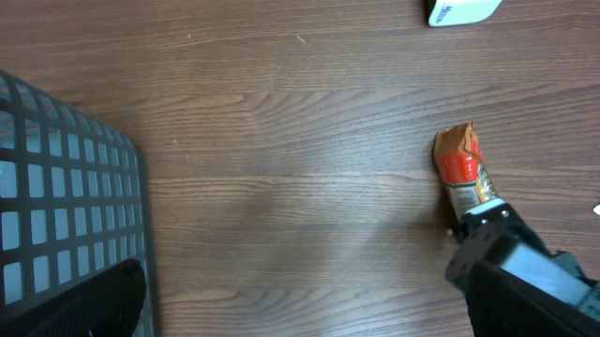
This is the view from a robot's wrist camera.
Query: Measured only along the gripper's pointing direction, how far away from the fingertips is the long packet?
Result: 28.1 centimetres
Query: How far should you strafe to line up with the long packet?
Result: Right by 19.6 centimetres
